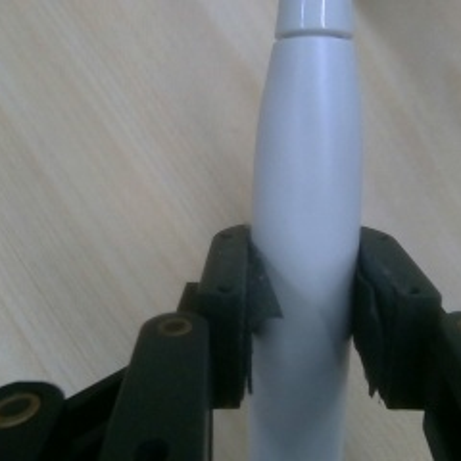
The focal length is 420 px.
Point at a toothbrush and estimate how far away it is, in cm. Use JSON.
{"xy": [304, 229], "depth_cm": 8.4}
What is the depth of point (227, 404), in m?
0.074
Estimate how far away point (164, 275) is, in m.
0.149
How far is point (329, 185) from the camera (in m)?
0.084
